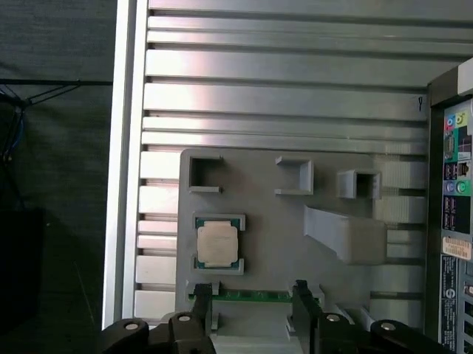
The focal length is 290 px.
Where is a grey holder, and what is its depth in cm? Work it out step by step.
Pixel: (357, 239)
Opposite edges: (340, 259), (348, 216)
Apparent size = sqrt((348 - 340)^2 + (259 - 216)^2) = 44 px
True size ≈ 3.0 cm
Depth = focal length * true size / apparent size = 290 * 3.0 / 44 = 19.8 cm
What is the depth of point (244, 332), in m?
0.325
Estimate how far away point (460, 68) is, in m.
0.280
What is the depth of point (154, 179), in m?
0.340
